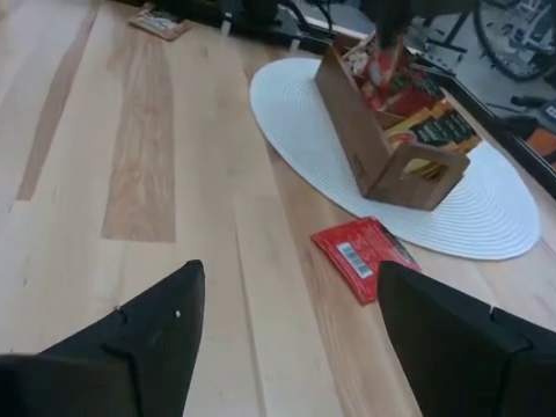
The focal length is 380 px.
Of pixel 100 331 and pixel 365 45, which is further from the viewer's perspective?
pixel 365 45

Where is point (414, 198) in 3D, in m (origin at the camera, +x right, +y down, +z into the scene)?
(0.126, -0.009, 0.358)

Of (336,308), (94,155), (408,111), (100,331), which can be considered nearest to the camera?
(100,331)

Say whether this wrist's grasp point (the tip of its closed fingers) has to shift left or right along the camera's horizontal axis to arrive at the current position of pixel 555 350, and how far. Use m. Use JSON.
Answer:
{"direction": "right", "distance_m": 0.039}

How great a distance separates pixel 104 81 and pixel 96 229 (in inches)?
7.24

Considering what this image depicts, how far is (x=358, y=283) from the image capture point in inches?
10.59

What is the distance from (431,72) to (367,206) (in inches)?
17.84

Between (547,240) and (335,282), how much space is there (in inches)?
11.56

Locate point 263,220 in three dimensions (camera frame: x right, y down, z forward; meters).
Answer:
(-0.011, 0.009, 0.287)

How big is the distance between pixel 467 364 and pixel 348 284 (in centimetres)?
20.3

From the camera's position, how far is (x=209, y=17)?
0.519 m

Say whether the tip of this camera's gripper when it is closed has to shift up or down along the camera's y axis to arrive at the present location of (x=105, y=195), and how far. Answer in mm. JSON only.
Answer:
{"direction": "up", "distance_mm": 28}

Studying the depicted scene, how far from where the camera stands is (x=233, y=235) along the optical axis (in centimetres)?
26.5

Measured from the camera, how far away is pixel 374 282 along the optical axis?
274mm

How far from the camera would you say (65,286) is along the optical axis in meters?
0.196

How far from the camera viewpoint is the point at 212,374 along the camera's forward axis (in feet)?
0.630

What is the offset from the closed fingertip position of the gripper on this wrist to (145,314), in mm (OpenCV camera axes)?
(-30, 1, -39)

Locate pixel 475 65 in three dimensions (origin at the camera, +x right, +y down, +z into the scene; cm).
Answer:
(203.1, -147.5, 398.5)

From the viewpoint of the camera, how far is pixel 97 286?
7.98 inches

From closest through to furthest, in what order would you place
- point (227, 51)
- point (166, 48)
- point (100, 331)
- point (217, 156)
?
1. point (100, 331)
2. point (217, 156)
3. point (166, 48)
4. point (227, 51)

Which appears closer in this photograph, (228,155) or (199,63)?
(228,155)

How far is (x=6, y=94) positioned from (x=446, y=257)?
0.388m

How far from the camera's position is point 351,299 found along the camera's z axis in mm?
262

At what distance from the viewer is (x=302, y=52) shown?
573 mm

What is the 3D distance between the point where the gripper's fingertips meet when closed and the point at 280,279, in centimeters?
14.6

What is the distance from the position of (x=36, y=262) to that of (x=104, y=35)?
1.021ft

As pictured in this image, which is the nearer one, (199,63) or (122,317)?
(122,317)
